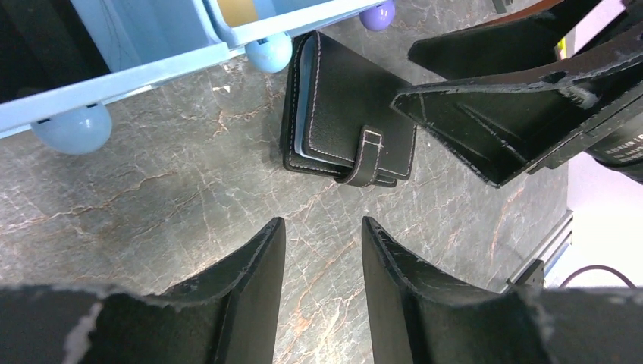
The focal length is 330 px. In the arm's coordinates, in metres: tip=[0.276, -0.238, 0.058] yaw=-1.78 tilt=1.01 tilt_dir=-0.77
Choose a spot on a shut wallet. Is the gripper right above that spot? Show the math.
Shut wallet: at (349, 125)
Where the gripper would land: (267, 210)
Error right in the picture ≈ 0.039 m
Error up in the picture ≈ 0.048 m
Picture right, in the arm's axes = (cos(yaw), sin(yaw)) = (cos(-1.78), sin(-1.78)) = (-0.208, -0.978)
Picture up, in the arm's axes = (-sin(yaw), cos(yaw)) = (0.978, -0.208)
Move = error right · picture right + error up · picture up = 0.039 · (-0.208, -0.978) + 0.048 · (0.978, -0.208) = (0.039, -0.048) m
New position = tip + move = (0.276, -0.238) + (0.039, -0.048) = (0.315, -0.286) m
Distance to move = √(0.039² + (-0.048)²) = 0.062 m
Lined up (within 0.02 m)? 0.062 ≥ 0.02, so no
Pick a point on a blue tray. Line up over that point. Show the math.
Blue tray: at (136, 72)
Where the gripper would land: (267, 210)
Error right in the picture ≈ -0.078 m
Error up in the picture ≈ 0.050 m
Picture right, in the arm's axes = (cos(yaw), sin(yaw)) = (cos(-1.78), sin(-1.78)) = (-0.208, -0.978)
Picture up, in the arm's axes = (-sin(yaw), cos(yaw)) = (0.978, -0.208)
Move = error right · picture right + error up · picture up = -0.078 · (-0.208, -0.978) + 0.050 · (0.978, -0.208) = (0.065, 0.066) m
New position = tip + move = (0.276, -0.238) + (0.065, 0.066) = (0.341, -0.172) m
Distance to move = √(0.065² + 0.066²) = 0.093 m
Lined up already (within 0.02 m)? 0.093 ≥ 0.02, so no
